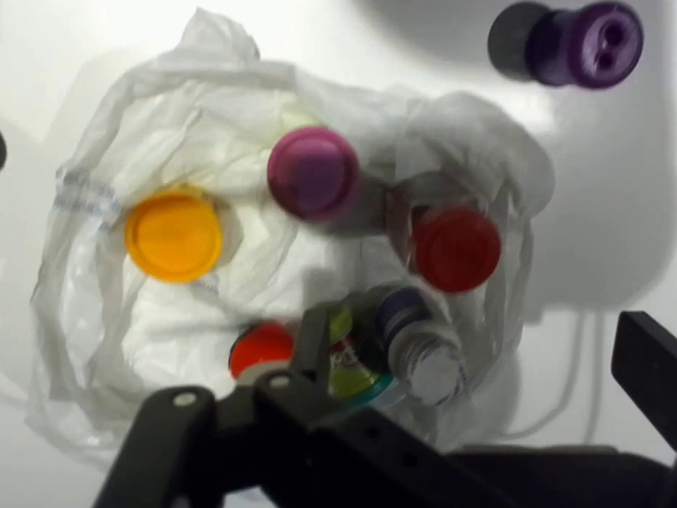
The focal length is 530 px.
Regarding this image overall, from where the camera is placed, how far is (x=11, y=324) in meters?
0.365

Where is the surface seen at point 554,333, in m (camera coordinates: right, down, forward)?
(0.170, 0.062, 0.407)

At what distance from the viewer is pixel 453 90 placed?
338 mm

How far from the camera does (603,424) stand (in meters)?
0.443

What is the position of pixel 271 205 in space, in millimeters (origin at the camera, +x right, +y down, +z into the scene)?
(-43, -31, 345)

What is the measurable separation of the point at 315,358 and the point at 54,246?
226mm

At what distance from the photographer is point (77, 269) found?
1.012ft

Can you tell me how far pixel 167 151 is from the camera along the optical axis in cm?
30.6

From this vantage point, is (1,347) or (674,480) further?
(1,347)

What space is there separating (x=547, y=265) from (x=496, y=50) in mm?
159

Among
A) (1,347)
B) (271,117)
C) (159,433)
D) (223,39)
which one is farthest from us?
(1,347)

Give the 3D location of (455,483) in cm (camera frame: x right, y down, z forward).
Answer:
(1.7, 3.3, 7.6)

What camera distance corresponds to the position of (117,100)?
0.901 ft

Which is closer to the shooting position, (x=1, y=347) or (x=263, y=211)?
(x=263, y=211)

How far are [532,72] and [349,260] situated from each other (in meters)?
0.171

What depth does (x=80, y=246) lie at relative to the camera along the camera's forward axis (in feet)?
1.003

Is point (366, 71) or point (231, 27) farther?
point (366, 71)

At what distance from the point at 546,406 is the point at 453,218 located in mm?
256

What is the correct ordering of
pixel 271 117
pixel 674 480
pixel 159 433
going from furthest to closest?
1. pixel 271 117
2. pixel 159 433
3. pixel 674 480

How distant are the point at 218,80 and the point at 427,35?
131 millimetres

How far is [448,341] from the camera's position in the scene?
1.021ft

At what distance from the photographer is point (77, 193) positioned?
29.3 cm

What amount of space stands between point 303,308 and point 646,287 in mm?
267
